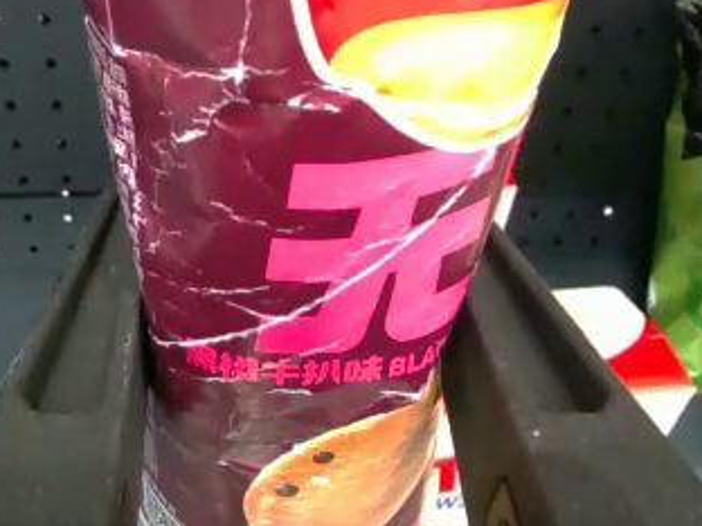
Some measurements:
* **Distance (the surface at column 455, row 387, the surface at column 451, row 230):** 3.1 centimeters.
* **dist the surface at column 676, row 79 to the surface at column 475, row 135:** 40.6 centimeters.
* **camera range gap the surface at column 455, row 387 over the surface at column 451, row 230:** 2.3 centimeters.
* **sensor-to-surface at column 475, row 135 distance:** 7.2 centimeters.
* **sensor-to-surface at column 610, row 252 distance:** 49.7 centimeters.
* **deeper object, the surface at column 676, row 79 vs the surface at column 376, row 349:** The surface at column 676, row 79.
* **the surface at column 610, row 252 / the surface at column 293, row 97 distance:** 46.4 centimeters.
